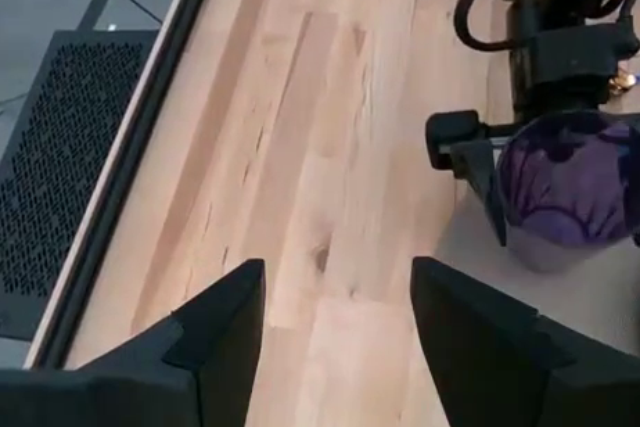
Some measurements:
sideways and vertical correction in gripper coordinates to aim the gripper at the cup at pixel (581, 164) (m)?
right: 0.18m and down: 0.02m
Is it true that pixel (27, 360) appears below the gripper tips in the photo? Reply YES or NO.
YES
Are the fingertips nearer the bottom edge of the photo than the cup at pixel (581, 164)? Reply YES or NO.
YES
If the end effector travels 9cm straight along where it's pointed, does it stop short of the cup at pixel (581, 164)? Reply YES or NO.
YES
